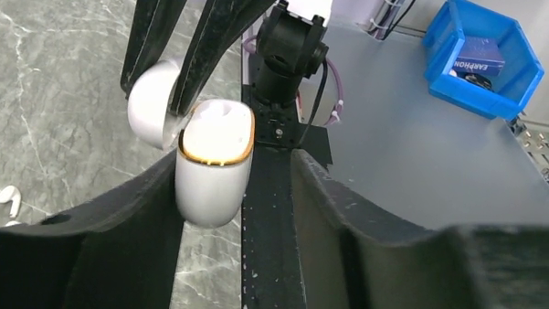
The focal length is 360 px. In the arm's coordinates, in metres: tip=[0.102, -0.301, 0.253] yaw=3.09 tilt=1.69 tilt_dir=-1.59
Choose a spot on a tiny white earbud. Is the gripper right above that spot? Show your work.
Tiny white earbud: pixel (10, 194)
Spot straight below the gripper: (241, 156)
Error right in the picture: about -0.191 m
Error up in the picture: about 0.098 m, ignoring height (the point only appears below the landing spot because of the viewpoint)
Picture right, in the arm's axes = (cos(yaw), sin(yaw)) = (cos(3.09), sin(3.09)) = (-0.999, 0.052)
Picture up, in the arm's axes = (-sin(yaw), cos(yaw)) = (-0.052, -0.999)
Move = error right * picture right + error up * picture up = -0.191 * (-0.999, 0.052) + 0.098 * (-0.052, -0.999) = (0.186, -0.108) m
Goal = tip + move = (0.102, -0.301) + (0.186, -0.108) = (0.288, -0.409) m
Distance to move = sqrt(0.186^2 + (-0.108)^2) = 0.215 m
Lined up (within 0.02 m)? 0.215 >= 0.02, so no
